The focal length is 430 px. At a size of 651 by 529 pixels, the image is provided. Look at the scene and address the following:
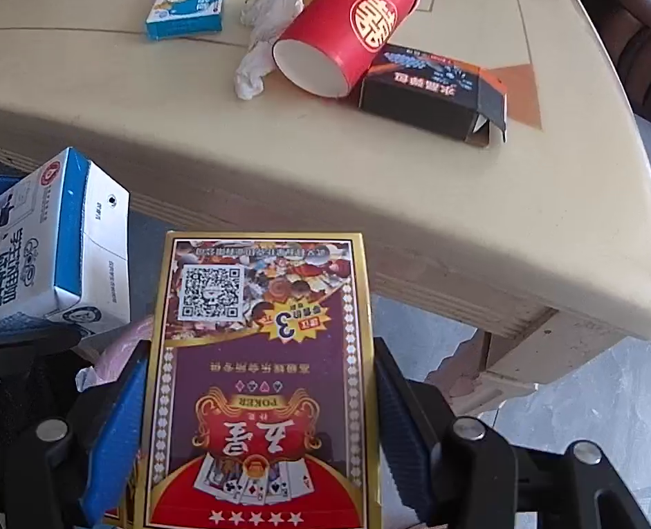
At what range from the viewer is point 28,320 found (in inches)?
4.85

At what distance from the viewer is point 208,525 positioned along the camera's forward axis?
0.277 ft

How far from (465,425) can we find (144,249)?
0.751m

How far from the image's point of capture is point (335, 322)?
0.379 ft

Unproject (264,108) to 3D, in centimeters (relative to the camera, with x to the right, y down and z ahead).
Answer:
(-3.7, -9.9, 25.5)

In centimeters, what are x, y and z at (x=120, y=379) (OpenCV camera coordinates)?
(-4.9, 2.9, 9.2)

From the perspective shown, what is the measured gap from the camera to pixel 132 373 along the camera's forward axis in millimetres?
96

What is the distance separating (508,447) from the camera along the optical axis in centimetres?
7.6

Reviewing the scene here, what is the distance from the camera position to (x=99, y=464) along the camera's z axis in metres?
0.068

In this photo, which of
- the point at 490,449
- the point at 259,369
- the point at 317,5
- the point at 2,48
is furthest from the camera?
the point at 2,48

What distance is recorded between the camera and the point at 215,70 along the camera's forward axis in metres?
0.275

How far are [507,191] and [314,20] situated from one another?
14.9cm

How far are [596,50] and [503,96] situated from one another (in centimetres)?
25.8

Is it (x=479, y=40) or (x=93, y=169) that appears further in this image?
(x=479, y=40)

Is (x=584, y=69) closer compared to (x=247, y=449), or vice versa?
(x=247, y=449)

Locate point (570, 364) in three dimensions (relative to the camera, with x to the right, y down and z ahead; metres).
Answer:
(0.205, 0.083, 0.304)

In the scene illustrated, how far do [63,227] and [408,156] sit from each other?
188 mm

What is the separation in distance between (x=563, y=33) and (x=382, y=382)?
467mm

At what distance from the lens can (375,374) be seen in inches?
4.32

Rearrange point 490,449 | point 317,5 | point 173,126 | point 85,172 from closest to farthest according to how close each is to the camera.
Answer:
point 490,449 < point 85,172 < point 317,5 < point 173,126

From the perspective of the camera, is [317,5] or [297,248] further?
[317,5]

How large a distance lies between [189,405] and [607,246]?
24.8 cm

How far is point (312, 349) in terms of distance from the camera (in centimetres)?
11.0
